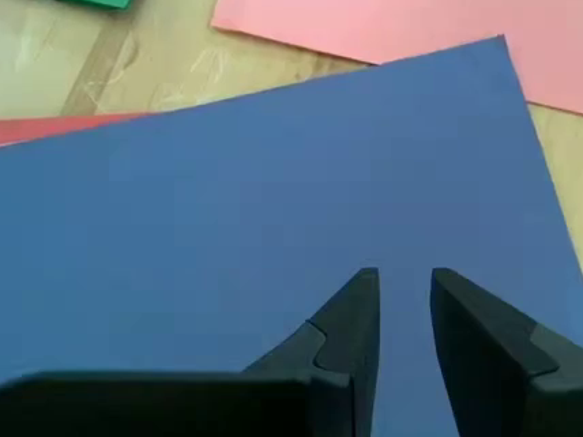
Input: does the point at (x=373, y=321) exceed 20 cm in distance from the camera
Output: No
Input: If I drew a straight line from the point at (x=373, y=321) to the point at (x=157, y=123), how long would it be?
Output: About 18 cm
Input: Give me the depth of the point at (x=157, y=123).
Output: About 22 cm
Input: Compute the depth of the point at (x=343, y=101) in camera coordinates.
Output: About 22 cm
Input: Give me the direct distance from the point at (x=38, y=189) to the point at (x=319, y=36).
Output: About 15 cm
